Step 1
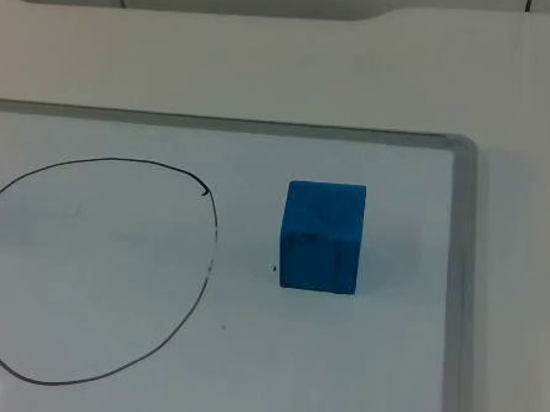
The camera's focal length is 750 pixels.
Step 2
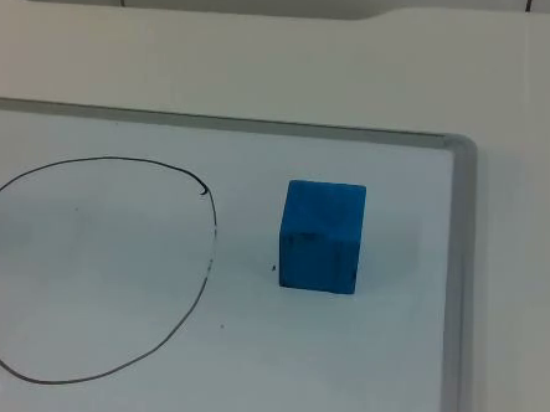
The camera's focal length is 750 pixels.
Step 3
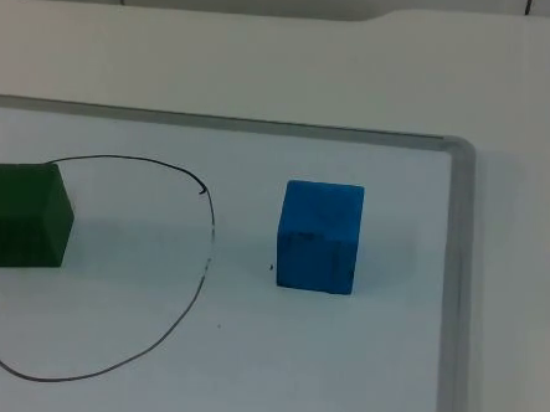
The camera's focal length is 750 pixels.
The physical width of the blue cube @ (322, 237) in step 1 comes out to 4.7 cm.
